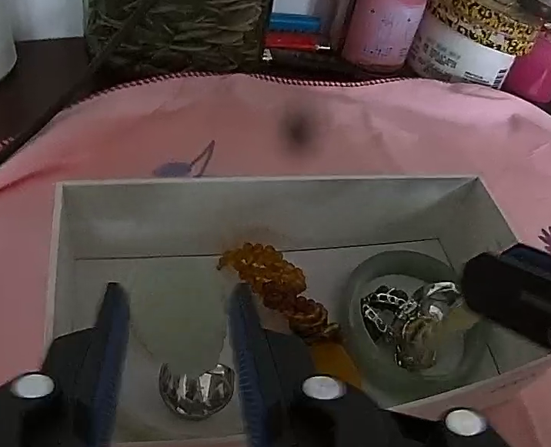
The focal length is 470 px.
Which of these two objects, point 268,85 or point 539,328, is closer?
point 539,328

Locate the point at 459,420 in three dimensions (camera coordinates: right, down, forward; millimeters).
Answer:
(34, 35, 76)

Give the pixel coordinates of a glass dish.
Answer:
(471, 360)

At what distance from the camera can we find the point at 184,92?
0.777 feet

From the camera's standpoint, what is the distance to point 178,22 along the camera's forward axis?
244 mm

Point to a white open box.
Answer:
(71,241)

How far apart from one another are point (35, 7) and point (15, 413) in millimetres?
306

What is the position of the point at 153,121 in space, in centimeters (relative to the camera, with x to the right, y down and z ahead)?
(-6.1, -5.1, 22.8)

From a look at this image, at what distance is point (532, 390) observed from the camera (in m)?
0.19

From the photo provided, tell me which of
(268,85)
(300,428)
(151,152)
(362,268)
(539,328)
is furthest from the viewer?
(268,85)

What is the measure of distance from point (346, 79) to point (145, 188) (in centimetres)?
21.6

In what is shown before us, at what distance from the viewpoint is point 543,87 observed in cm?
39.1

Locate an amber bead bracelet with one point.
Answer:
(275, 283)

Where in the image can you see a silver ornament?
[198, 391]

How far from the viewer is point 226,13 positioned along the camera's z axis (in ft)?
0.81

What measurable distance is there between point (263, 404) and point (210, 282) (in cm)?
11.1

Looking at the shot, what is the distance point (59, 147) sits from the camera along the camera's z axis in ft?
0.65

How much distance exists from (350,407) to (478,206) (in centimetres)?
15.9

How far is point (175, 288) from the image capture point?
18.4 centimetres

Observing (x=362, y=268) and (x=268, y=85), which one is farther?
(x=268, y=85)

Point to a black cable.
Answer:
(101, 56)

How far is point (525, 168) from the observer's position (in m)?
0.31
